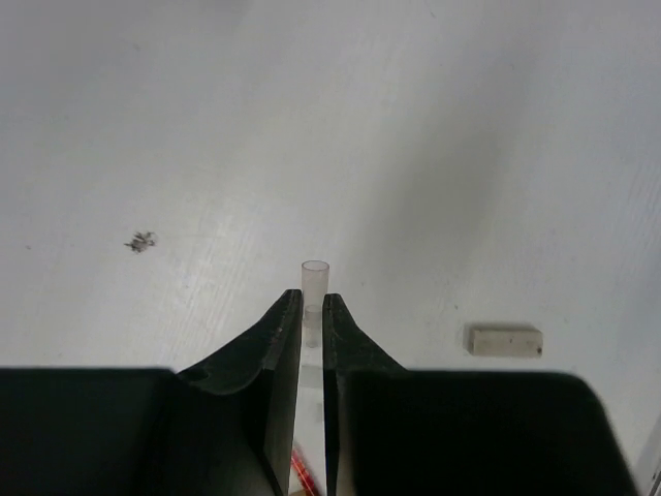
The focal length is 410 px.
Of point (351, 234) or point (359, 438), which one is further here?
point (351, 234)

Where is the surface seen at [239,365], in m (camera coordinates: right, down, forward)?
(-0.018, 0.022, 0.081)

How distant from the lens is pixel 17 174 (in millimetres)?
292

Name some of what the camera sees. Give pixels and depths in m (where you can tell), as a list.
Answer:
- thin clear tube (315, 271)
- pale eraser (505, 339): 0.305 m

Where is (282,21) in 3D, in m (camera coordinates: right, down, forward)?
(-0.031, -0.165, 0.283)

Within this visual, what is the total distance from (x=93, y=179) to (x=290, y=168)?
5.71 inches

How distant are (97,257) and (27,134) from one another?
10.0 centimetres

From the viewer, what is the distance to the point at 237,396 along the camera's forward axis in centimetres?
5.2

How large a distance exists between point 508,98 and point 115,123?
28.7cm

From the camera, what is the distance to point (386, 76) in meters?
0.289

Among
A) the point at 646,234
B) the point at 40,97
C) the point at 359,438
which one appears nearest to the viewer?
the point at 359,438

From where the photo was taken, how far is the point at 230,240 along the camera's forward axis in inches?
11.88

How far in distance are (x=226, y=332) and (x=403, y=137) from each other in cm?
19.7

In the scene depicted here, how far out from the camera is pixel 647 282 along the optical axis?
0.313 meters

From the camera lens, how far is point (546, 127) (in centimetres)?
29.6

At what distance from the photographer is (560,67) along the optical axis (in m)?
0.291

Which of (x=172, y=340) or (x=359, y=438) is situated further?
(x=172, y=340)

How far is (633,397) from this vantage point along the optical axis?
1.065 ft
